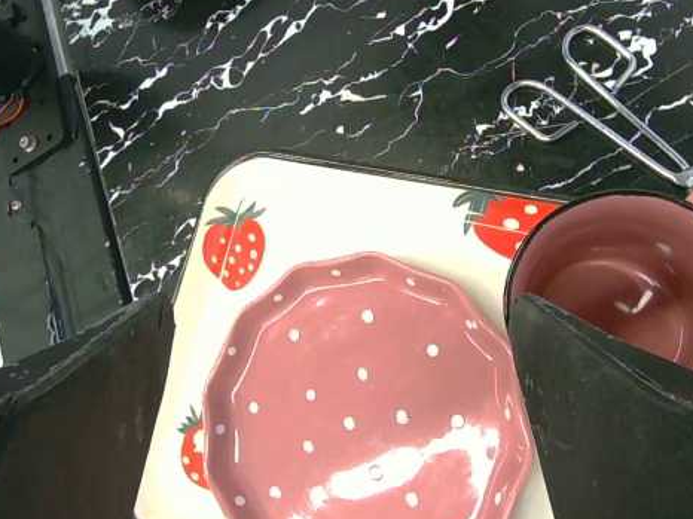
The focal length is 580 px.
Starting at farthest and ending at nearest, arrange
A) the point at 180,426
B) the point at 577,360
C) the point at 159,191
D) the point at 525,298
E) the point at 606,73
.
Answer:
the point at 159,191, the point at 180,426, the point at 606,73, the point at 525,298, the point at 577,360

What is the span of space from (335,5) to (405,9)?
0.056 meters

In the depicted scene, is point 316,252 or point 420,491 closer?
point 420,491

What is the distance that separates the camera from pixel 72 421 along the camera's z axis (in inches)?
3.78

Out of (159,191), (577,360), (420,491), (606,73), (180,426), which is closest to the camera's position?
(577,360)

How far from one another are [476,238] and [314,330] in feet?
0.378

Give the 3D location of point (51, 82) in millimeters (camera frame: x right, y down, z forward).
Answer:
(-261, -156, 505)

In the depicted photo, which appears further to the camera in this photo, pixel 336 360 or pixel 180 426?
pixel 180 426

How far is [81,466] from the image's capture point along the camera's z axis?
9.9 centimetres

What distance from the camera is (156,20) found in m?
0.489

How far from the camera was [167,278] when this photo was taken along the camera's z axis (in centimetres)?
43.2

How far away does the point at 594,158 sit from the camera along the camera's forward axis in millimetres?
342

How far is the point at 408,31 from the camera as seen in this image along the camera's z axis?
0.402 m

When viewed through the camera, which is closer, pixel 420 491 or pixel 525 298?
pixel 525 298

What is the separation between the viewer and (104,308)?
444 mm

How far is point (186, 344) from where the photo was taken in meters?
0.406

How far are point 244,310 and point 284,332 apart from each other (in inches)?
1.15

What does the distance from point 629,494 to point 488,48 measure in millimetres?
343

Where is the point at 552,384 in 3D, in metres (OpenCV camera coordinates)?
(0.042, 0.026, 0.120)

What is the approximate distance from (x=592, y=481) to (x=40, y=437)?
0.294ft

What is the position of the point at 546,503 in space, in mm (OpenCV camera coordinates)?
(105, 128, 311)

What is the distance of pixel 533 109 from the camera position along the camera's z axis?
1.183 ft

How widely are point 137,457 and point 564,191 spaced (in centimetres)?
29.1
